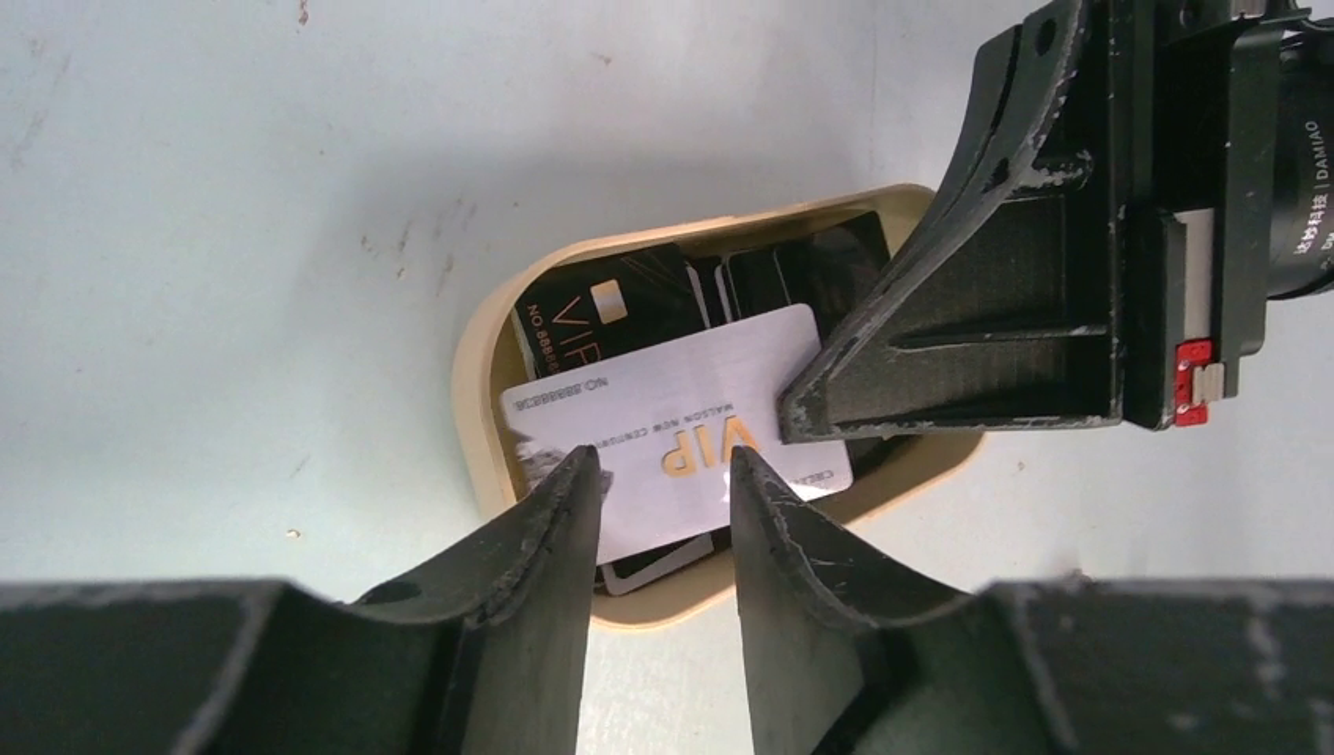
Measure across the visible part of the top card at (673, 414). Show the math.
True size: about 5.2 cm
Edge pixels: (653, 346), (708, 532)
Apparent size = sqrt((708 - 653)^2 + (532 - 346)^2) = 194 px
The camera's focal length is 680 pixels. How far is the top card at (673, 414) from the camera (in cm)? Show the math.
Depth = focal length * true size / apparent size = 680 * 5.2 / 194 = 18.2 cm
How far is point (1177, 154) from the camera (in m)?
0.149
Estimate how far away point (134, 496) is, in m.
0.156
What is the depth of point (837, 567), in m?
0.082
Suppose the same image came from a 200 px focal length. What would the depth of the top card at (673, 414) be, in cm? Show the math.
Depth = focal length * true size / apparent size = 200 * 5.2 / 194 = 5.4 cm
